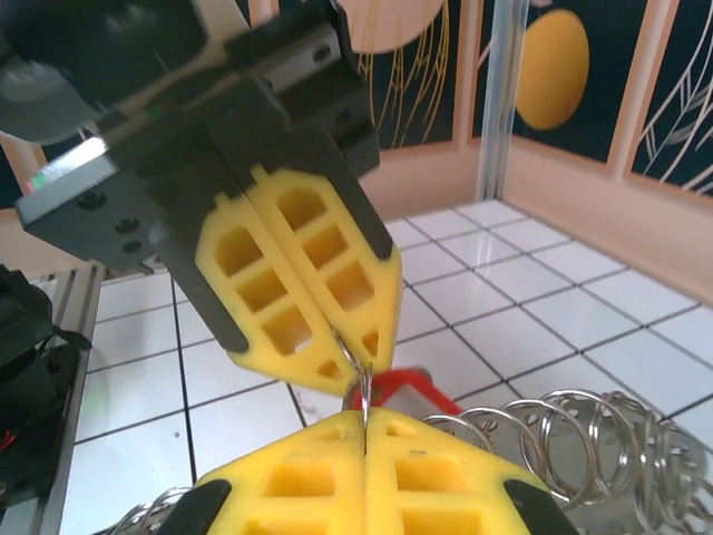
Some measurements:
Question: Tell me the distance from the viewpoint to the spot at pixel [210, 250]. No need to be exact.
Answer: approx. 11 centimeters

Question: Between the spot at pixel [138, 36] and the spot at pixel [618, 89], how far is it? No need to be exact.
Answer: approx. 71 centimeters

Question: Tell which is farther away: the spot at pixel [162, 62] or the spot at pixel [546, 357].
Answer: the spot at pixel [546, 357]

Question: In this picture, how far from the camera is the spot at pixel [119, 487]? No need to be exact.
Answer: approx. 36 centimeters

Question: What is the distance between the camera and the spot at pixel [618, 89]? No need to be exact.
Answer: approx. 62 centimeters

